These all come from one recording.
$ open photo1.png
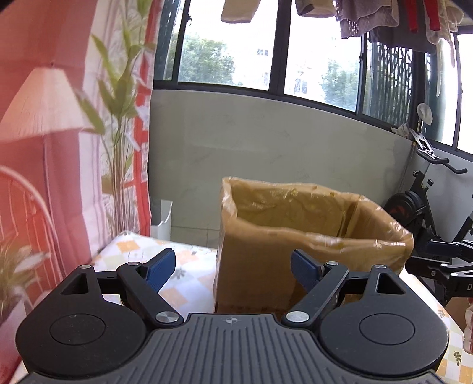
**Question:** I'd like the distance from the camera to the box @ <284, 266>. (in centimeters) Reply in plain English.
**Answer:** 24.9 centimetres from the camera.

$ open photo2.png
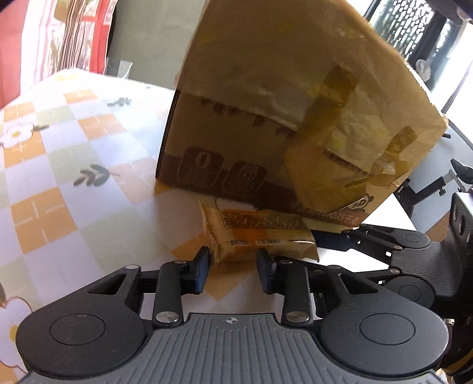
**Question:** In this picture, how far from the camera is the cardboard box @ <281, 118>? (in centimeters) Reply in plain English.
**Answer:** 16.9 centimetres or so.

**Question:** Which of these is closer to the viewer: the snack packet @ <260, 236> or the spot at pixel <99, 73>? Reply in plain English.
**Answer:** The snack packet @ <260, 236>, it seems.

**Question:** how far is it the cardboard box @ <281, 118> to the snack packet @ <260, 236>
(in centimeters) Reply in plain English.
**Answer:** Roughly 10.0 centimetres.

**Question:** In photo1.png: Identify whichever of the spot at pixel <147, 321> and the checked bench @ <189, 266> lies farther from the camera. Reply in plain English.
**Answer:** The checked bench @ <189, 266> is the more distant one.

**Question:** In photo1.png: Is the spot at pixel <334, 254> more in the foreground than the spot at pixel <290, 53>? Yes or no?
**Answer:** Yes

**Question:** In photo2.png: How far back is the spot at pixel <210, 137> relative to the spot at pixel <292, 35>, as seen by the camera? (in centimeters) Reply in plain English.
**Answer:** Around 6.5 centimetres deeper.

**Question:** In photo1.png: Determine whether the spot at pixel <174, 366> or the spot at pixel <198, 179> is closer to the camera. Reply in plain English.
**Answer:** Should be the spot at pixel <174, 366>.

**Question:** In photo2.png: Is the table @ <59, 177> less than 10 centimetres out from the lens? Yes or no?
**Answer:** No

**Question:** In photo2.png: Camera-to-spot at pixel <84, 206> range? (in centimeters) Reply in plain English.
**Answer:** Estimated at 16.5 centimetres.

